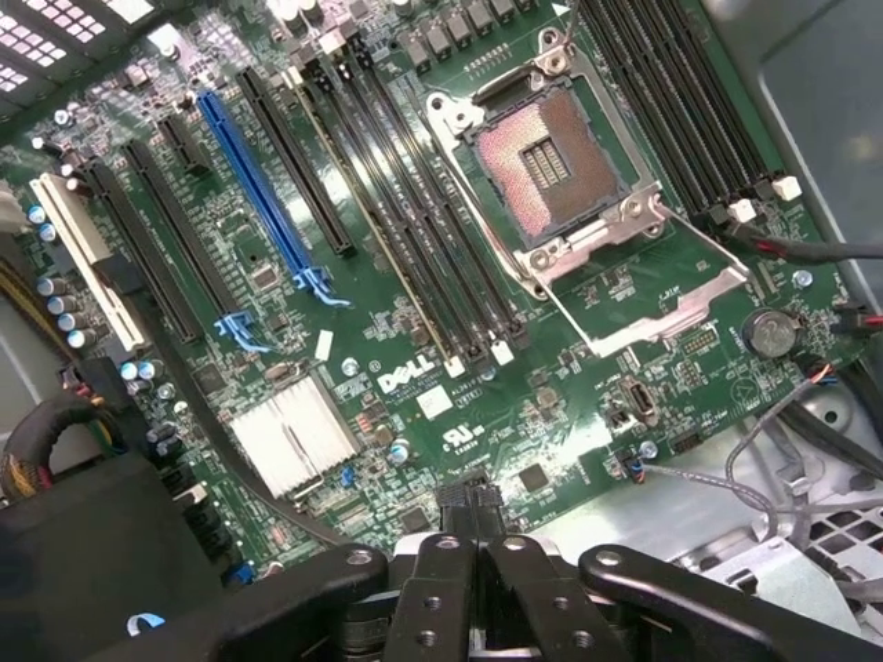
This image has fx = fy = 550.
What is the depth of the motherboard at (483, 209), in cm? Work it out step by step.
Physical size: about 30.8 cm
Endpoints: (136, 400), (735, 71)
Apparent size = sqrt((735 - 136)^2 + (400 - 71)^2) = 683 px
Distance = focal length * physical size / apparent size = 550 * 30.8 / 683 = 24.8 cm
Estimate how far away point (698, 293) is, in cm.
19.1
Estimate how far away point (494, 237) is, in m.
0.24
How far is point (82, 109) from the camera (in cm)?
24.7
